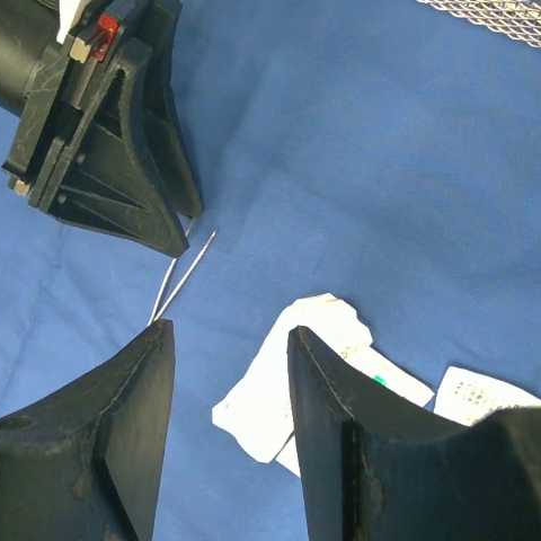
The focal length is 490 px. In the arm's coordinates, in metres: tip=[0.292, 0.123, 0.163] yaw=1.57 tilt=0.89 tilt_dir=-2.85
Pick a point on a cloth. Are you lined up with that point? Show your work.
Cloth: at (449, 180)
Going straight down, the gripper lands at: (313, 299)
Gap right in the image ~ 0.073 m
Gap up in the image ~ 0.065 m
Image right, in the arm's axes = (cos(yaw), sin(yaw)) = (cos(1.57), sin(1.57)) = (0.001, 1.000)
Image up, in the arm's axes = (-sin(yaw), cos(yaw)) = (-1.000, 0.001)
Move = gap right * image right + gap up * image up = 0.073 * (0.001, 1.000) + 0.065 * (-1.000, 0.001) = (-0.065, 0.073) m
Goal = tip + move = (0.292, 0.123) + (-0.065, 0.073) = (0.227, 0.196) m
Length of the move = sqrt((-0.065)**2 + 0.073**2) = 0.098 m
Lined up (within 0.02 m)? 0.098 >= 0.02, so no
